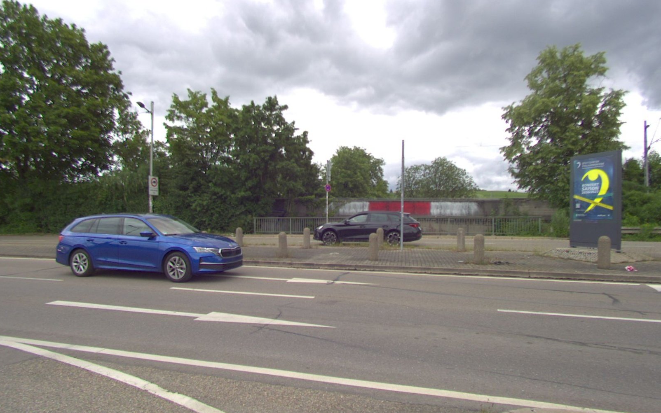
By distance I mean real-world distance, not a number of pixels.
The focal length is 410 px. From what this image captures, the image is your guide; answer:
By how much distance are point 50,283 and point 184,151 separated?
18.9 meters

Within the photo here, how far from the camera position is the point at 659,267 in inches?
387

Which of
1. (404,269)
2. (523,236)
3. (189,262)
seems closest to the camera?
(189,262)

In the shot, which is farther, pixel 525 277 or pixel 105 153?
pixel 105 153

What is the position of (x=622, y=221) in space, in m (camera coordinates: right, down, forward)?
(7.80, 0.40, 11.33)

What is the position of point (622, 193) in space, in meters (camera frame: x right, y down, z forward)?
(7.83, -0.32, 11.39)

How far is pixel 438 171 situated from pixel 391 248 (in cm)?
4243

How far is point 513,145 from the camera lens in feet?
80.6

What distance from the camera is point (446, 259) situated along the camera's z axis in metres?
11.5

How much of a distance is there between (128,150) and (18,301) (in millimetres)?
24174

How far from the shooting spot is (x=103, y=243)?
9.10 metres

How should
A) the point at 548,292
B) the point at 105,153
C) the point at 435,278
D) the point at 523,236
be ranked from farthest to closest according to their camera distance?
the point at 105,153 → the point at 523,236 → the point at 435,278 → the point at 548,292

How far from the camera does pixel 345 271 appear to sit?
10212 mm

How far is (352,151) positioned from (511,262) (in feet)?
120

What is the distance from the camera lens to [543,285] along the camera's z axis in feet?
27.4

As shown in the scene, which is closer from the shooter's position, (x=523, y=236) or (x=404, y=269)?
(x=404, y=269)

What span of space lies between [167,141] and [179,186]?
3.02 m

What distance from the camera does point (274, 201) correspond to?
87.9ft

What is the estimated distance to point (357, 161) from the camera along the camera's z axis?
4743 cm

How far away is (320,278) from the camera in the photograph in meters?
9.23

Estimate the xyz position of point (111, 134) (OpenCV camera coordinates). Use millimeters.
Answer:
(-15355, -4916, 28290)

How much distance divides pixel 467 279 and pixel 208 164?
2128cm

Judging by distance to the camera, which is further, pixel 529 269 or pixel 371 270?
pixel 371 270
